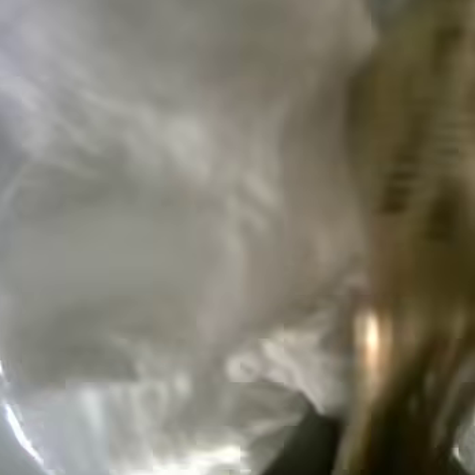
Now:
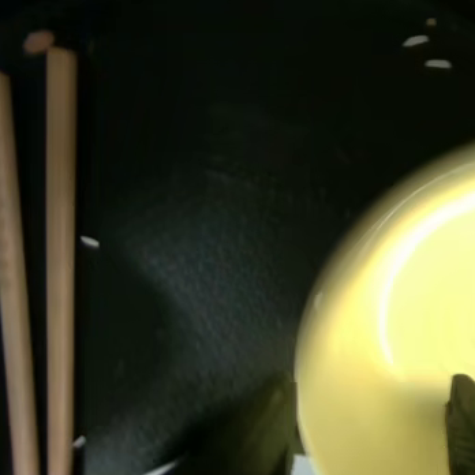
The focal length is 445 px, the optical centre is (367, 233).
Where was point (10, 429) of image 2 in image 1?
out of view
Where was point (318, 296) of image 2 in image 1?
out of view
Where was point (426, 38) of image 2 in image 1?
out of view
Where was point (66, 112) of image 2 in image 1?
out of view
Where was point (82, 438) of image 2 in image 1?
out of view
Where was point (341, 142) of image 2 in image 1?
out of view
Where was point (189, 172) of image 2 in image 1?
out of view
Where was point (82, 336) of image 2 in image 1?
out of view
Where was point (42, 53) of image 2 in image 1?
out of view
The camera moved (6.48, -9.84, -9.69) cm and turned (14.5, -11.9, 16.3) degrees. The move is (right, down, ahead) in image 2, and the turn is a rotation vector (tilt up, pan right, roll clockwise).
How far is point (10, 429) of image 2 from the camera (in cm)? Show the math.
Same point in image 1: out of view, so can't triangulate
Depth ~ 17.4 cm
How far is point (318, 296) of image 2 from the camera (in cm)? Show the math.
Same point in image 1: out of view, so can't triangulate
Depth ~ 15.0 cm
